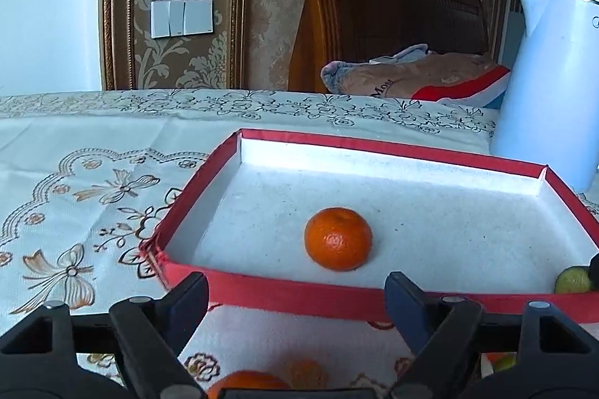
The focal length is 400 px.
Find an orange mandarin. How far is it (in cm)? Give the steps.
Pixel: (338, 238)
Endpoints: (304, 239), (372, 239)
Size in the image = 372 - 304 = 68 px
True size ≈ 4.3 cm
Distance = focal length × true size / size in the image = 400 × 4.3 / 68 = 25.3 cm
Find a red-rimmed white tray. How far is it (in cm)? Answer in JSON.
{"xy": [286, 293], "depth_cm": 20.1}
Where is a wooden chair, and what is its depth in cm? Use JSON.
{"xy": [380, 14], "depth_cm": 140.0}
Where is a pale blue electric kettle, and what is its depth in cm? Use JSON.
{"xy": [565, 88], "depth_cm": 35.8}
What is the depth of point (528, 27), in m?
0.38
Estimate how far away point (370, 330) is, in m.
0.21
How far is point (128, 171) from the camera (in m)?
0.35
